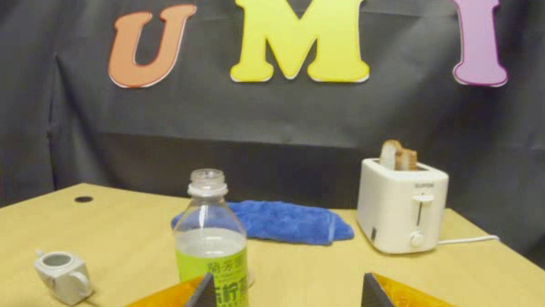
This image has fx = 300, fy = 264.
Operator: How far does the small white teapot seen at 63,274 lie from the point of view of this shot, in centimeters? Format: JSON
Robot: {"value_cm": 25.7}
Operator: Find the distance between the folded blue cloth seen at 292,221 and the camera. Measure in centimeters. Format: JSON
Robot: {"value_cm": 57.9}
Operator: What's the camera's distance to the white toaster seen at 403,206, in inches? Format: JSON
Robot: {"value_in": 17.3}
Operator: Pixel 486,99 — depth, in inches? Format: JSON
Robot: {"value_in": 21.9}
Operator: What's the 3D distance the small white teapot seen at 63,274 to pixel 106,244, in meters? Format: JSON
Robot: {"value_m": 0.220}
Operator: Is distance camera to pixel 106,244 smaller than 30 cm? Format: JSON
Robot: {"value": false}
